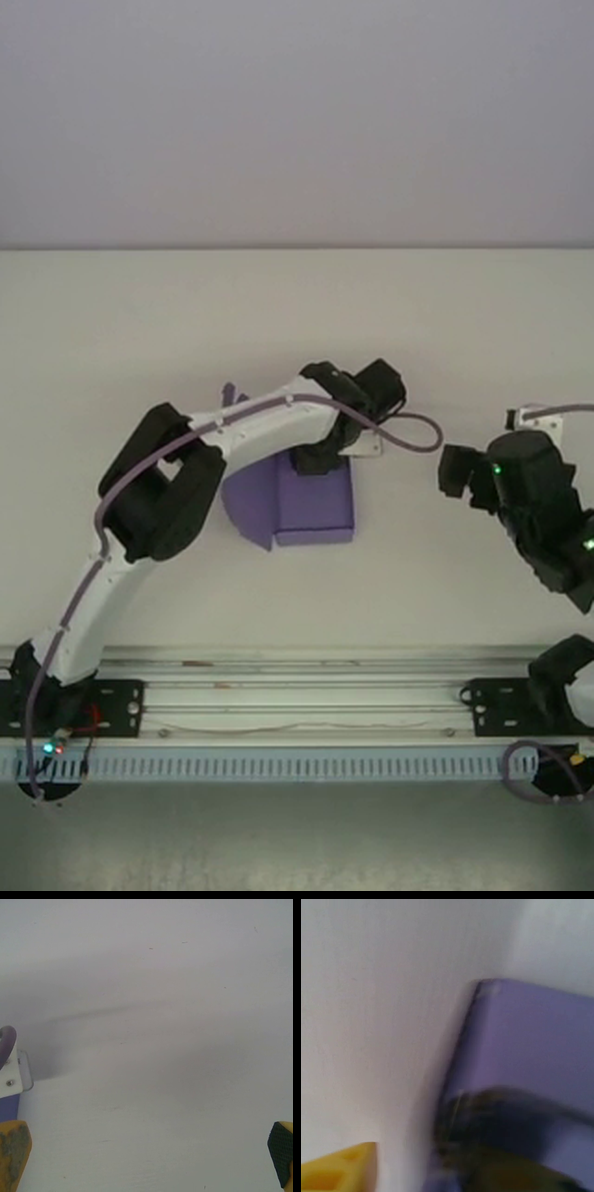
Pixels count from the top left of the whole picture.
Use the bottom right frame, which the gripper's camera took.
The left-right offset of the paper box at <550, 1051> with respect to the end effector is 2.9 cm right.
